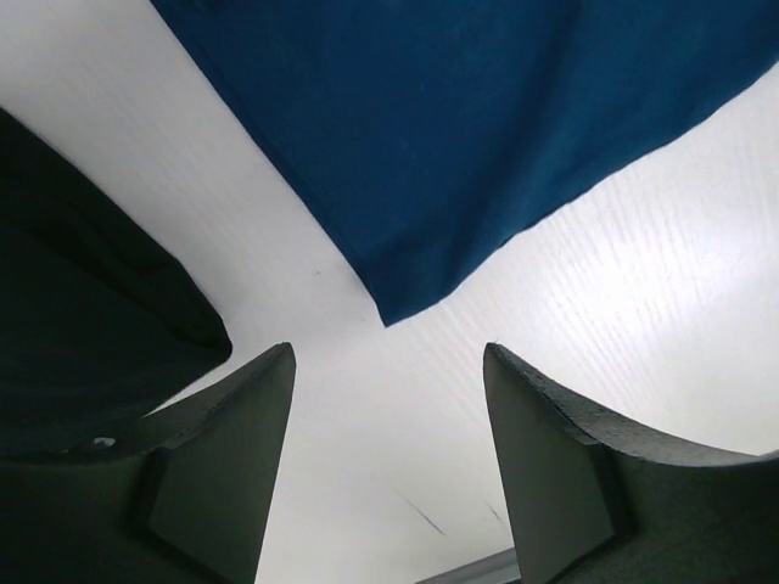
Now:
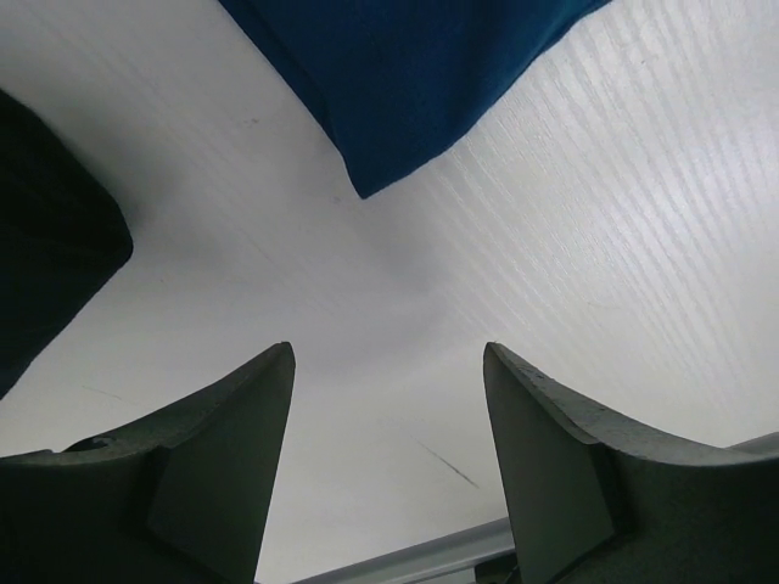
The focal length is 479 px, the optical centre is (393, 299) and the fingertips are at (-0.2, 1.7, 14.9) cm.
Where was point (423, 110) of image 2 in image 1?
[428, 280]
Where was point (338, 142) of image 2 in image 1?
[372, 292]
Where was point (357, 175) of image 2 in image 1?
[383, 313]
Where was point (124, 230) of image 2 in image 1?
[226, 336]
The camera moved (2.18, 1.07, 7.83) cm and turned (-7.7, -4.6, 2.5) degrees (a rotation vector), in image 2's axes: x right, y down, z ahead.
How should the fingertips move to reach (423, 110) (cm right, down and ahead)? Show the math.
In image 1: (428, 280)
Lens distortion: small
Without the rotation = (428, 280) rotated by (7.7, 4.6, -2.5) degrees = (466, 212)
Disparity in y = 212 − 110 = 102 px
Pixels from centre = 212 − 299 = -87 px
Depth = (focal length × move down − pixels from centre × move ahead) ÷ disparity = (479 × 1.07 − (-87) × 7.83) ÷ 102 = (512.53 − (-681.21)) ÷ 102 = 1193.74 ÷ 102 = 11.7 cm
Right of the camera = (x − centre x) × depth ÷ focal length = (423 − 393) × 11.7 ÷ 479 = 0.7 cm
Down from the camera = (y − centre y) × depth ÷ focal length = (110 − 299) × 11.7 ÷ 479 = -4.6 cm
Offset = (right, down, depth) − fingertips = (0.7, -4.6, 11.7) − (-0.2, 1.7, 14.9) = (0.9, -6.3, -3.2) cm
Would the fingertips close on that exact spot? no
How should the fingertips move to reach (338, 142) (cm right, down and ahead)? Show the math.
In image 1: (372, 292)
Lens distortion: small
Without the rotation = (372, 292) rotated by (7.7, 4.6, -2.5) degrees = (409, 227)
Disparity in y = 227 − 142 = 85 px
Pixels from centre = 227 − 299 = -72 px
Depth = (focal length × move down − pixels from centre × move ahead) ÷ disparity = (479 × 1.07 − (-72) × 7.83) ÷ 85 = (512.53 − (-563.76)) ÷ 85 = 1076.29 ÷ 85 = 12.7 cm
Right of the camera = (x − centre x) × depth ÷ focal length = (338 − 393) × 12.7 ÷ 479 = -1.5 cm
Down from the camera = (y − centre y) × depth ÷ focal length = (142 − 299) × 12.7 ÷ 479 = -4.2 cm
Offset = (right, down, depth) − fingertips = (-1.5, -4.2, 12.7) − (-0.2, 1.7, 14.9) = (-1.3, -5.9, -2.2) cm
Would the fingertips close on that exact spot? no
